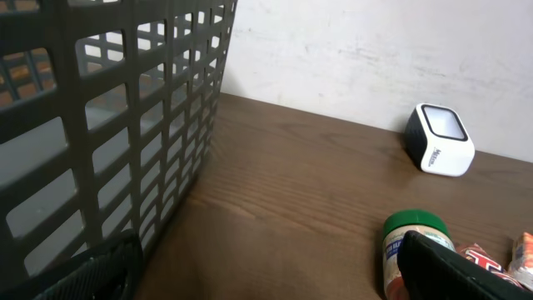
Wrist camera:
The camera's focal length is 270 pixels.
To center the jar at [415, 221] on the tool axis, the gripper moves 5.9 inches right and 4.4 inches down.
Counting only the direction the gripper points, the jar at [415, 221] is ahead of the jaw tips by 5.6 inches.
